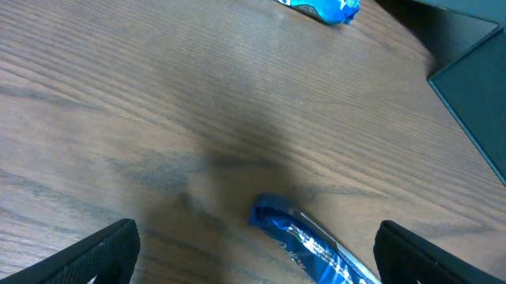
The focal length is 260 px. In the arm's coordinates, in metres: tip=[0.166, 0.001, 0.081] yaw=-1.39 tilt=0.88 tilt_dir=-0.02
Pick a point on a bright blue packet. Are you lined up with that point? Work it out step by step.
Bright blue packet: pixel (336, 12)
Where the gripper would land if lowered vertically: (220, 240)
Gap right in the picture ≈ 0.106 m
Gap up in the picture ≈ 0.230 m
Picture right, in the arm's axes = (cos(yaw), sin(yaw)) = (cos(-1.39), sin(-1.39)) = (0.180, -0.984)
Picture up, in the arm's axes = (-sin(yaw), cos(yaw)) = (0.984, 0.180)
Move = gap right * picture right + gap up * picture up = 0.106 * (0.180, -0.984) + 0.230 * (0.984, 0.180) = (0.245, -0.063) m
Goal = tip + move = (0.166, 0.001) + (0.245, -0.063) = (0.411, -0.062) m
Distance to move = sqrt(0.245^2 + (-0.063)^2) = 0.253 m
Lined up (within 0.02 m)? 0.253 >= 0.02, so no
